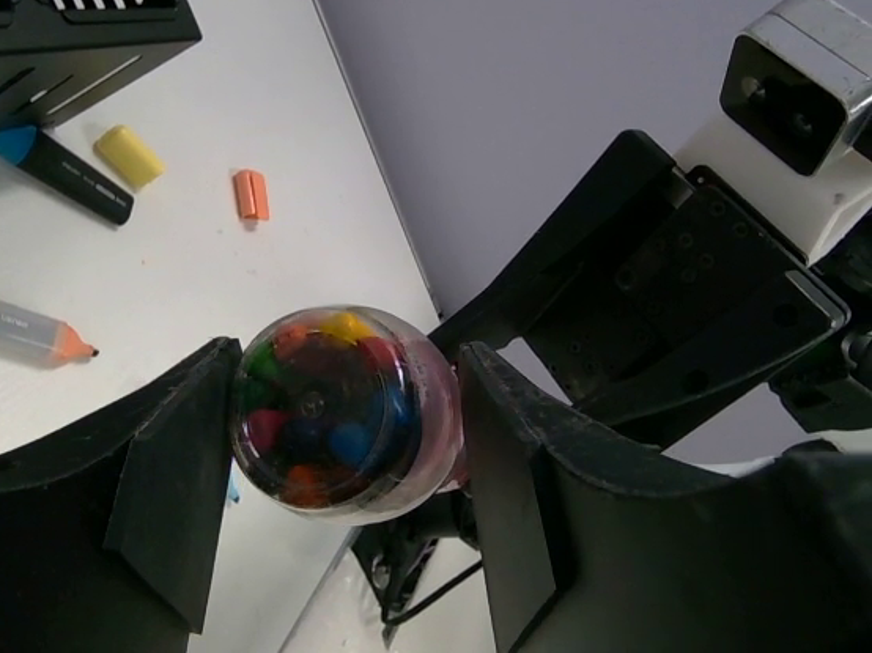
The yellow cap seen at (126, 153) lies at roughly 40 cm from the camera.
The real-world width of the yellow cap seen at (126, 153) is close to 3 cm.
